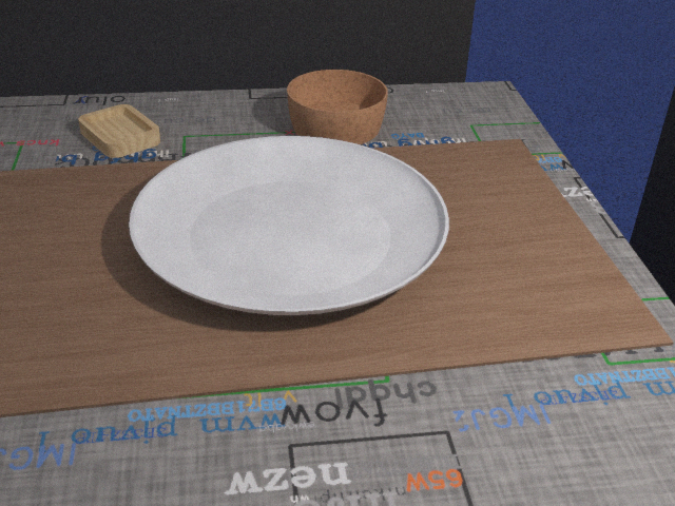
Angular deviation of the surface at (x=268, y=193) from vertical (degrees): 90°
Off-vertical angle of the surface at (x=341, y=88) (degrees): 8°
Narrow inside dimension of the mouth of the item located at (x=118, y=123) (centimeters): 4.6 centimetres
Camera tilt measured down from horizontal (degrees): 36°
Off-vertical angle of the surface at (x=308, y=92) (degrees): 8°
